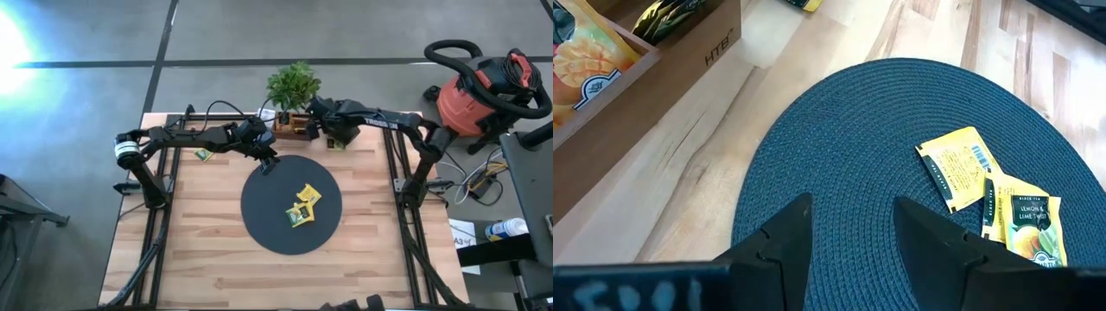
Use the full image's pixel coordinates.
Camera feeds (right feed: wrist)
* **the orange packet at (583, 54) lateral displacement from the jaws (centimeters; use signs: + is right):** -14.5
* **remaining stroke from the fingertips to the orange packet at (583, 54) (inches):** 2.5
